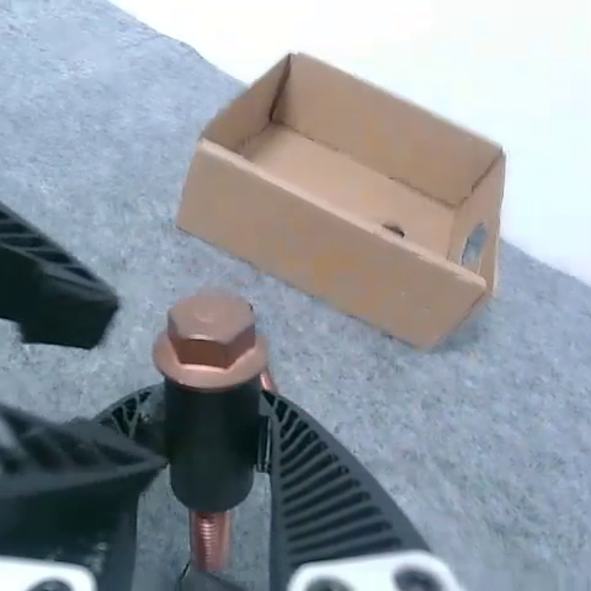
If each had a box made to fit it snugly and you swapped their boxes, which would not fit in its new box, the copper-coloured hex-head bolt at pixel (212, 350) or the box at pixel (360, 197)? the box
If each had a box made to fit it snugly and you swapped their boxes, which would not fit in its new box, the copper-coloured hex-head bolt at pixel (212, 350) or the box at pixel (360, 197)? the box
